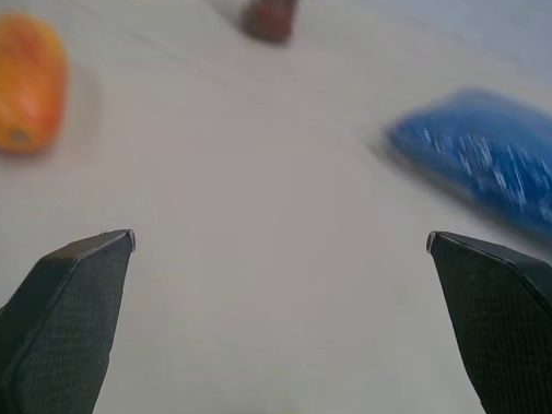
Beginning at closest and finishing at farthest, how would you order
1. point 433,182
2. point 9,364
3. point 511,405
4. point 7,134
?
point 9,364 → point 511,405 → point 7,134 → point 433,182

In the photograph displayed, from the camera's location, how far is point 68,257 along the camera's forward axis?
0.071 metres

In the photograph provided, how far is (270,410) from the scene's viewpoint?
166mm

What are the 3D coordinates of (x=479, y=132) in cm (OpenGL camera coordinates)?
(15.6, 5.7, -34.0)

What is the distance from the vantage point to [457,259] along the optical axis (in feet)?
0.301

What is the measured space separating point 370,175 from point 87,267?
251 millimetres

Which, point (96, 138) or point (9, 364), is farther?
point (96, 138)

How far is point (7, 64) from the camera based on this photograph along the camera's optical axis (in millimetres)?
217

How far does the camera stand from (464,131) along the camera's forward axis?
13.35 inches

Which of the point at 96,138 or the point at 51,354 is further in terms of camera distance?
the point at 96,138

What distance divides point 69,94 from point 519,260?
10.73 inches

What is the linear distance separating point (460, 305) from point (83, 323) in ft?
0.239

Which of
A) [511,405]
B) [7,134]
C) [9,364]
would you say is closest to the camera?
[9,364]

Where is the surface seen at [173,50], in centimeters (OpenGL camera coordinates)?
(-8.5, 13.0, -35.3)

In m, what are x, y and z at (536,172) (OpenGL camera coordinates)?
(0.182, 0.025, -0.311)

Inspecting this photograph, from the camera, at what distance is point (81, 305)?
7.1 cm

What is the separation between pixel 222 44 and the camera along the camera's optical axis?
0.382m

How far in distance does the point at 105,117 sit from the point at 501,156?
0.907ft

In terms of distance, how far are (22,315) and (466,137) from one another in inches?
13.14

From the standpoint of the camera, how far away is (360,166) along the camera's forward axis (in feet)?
1.010

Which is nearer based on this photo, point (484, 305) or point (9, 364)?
point (9, 364)

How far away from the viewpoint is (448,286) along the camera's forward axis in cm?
9.6

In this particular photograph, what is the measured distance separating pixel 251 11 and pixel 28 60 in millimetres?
254
